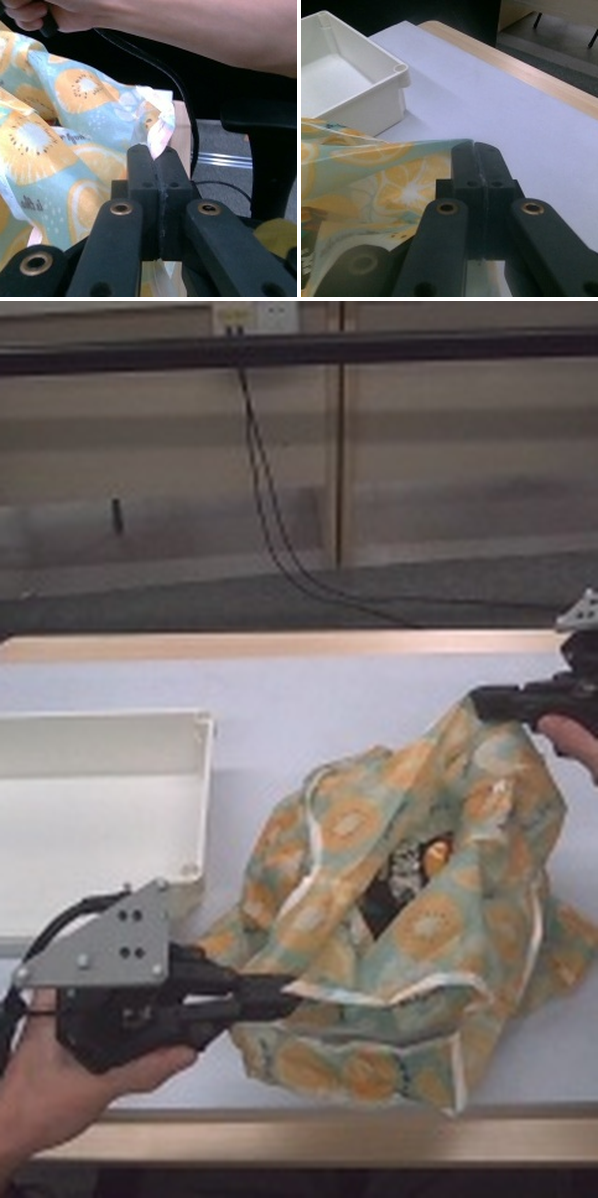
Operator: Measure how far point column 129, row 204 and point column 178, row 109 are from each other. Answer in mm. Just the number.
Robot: 455
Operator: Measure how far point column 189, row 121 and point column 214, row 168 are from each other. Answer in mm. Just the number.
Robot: 939
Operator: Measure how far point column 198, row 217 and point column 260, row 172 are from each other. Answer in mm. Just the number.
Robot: 491
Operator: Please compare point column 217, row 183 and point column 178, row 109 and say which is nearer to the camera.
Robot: point column 178, row 109
